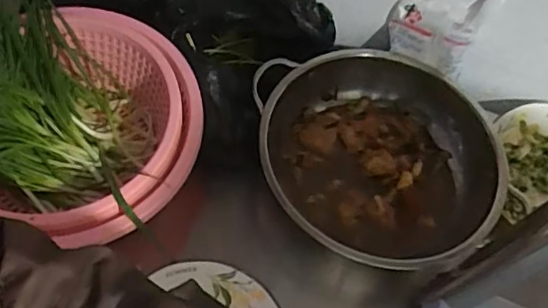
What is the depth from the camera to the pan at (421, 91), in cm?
63.0
